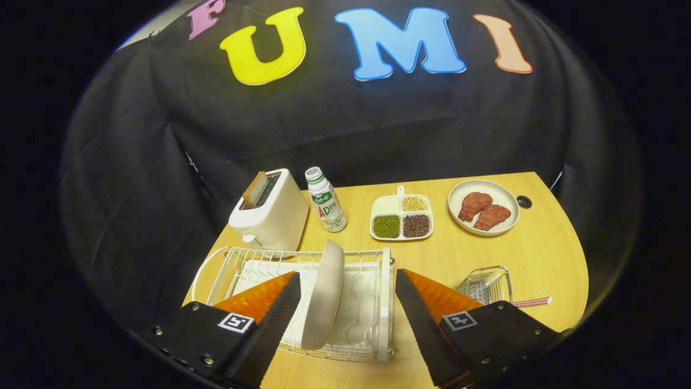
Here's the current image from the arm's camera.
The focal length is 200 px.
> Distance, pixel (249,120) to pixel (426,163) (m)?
0.624 m
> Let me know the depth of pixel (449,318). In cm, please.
6.4 cm
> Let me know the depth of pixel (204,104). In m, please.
0.524 m
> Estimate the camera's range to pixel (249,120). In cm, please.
57.8 cm
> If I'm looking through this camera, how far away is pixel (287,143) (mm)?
631 mm
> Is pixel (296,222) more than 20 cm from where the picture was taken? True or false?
true
